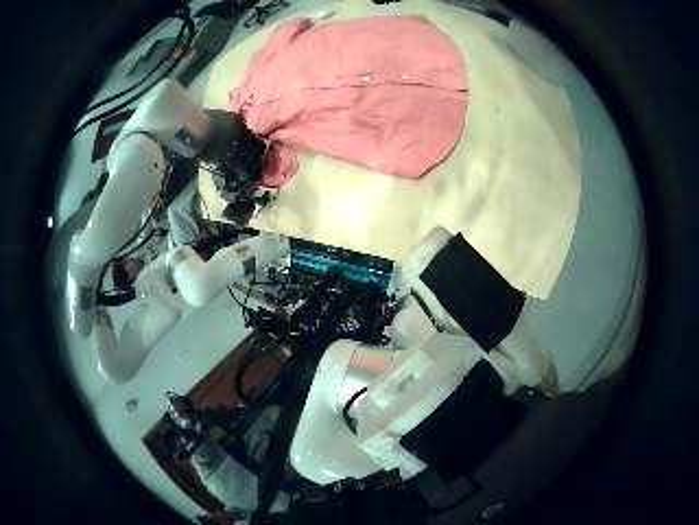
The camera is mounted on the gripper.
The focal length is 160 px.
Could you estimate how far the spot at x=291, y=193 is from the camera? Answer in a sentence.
I'd estimate 15.0 inches.
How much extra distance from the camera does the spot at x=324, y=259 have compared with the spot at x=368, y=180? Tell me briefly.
6.8 inches, approximately.
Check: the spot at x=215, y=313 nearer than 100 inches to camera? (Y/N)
Y
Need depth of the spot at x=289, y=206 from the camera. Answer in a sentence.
It's 15.7 inches away.
